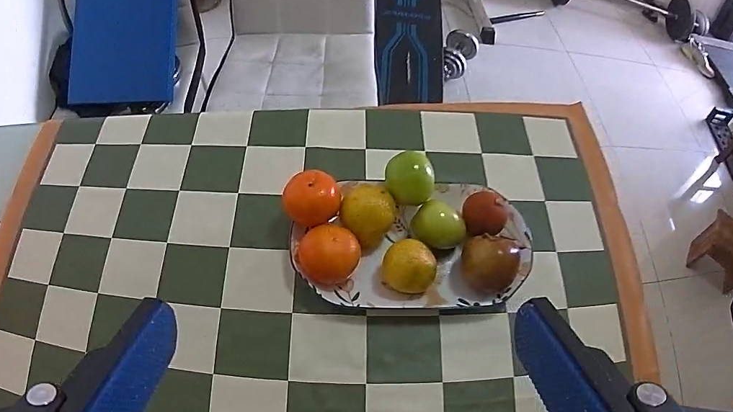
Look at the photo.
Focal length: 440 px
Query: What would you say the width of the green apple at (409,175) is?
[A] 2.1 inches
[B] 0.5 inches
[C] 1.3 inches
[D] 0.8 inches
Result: A
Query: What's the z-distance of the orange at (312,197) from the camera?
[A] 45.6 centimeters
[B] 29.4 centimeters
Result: A
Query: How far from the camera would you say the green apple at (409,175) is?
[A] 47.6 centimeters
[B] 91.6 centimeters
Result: A
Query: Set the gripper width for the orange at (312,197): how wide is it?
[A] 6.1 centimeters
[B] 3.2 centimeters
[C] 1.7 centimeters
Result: A
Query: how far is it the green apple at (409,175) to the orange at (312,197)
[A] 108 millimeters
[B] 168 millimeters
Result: A
